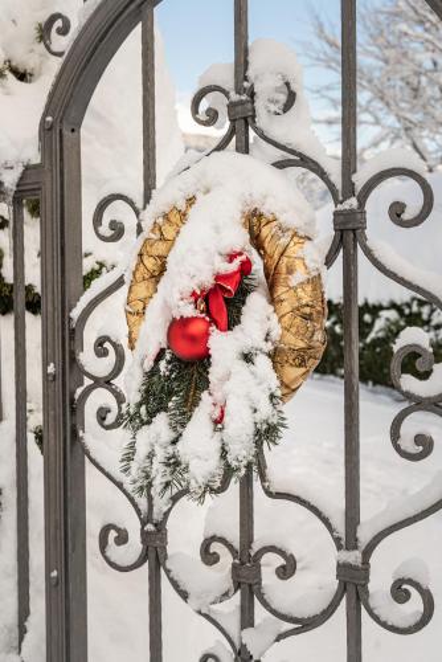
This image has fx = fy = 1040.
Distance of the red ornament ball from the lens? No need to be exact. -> About 5 feet.
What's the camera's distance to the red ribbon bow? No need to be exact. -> Maybe 5 feet.
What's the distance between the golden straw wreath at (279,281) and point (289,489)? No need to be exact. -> approx 1 foot
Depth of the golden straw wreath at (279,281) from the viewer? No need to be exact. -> The depth is 5 feet.
